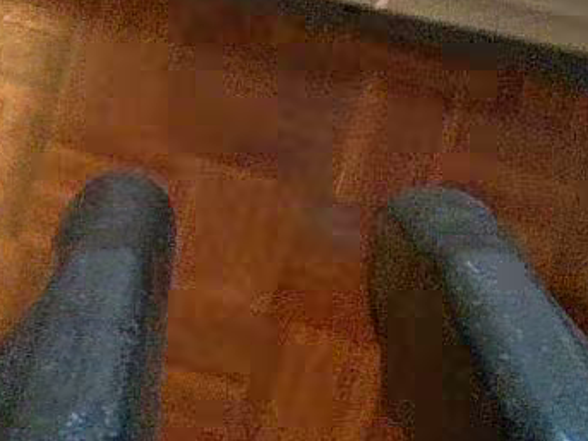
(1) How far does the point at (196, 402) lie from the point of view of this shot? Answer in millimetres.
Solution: ~694 mm
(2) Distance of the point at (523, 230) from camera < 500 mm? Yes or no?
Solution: no
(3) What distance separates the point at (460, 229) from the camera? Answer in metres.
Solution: ~0.084 m
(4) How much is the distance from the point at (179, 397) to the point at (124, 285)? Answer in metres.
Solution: ~0.656 m
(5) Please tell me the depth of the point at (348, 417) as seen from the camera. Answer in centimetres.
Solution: ~70.5 cm
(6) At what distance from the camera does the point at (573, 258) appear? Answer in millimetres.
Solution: ~689 mm
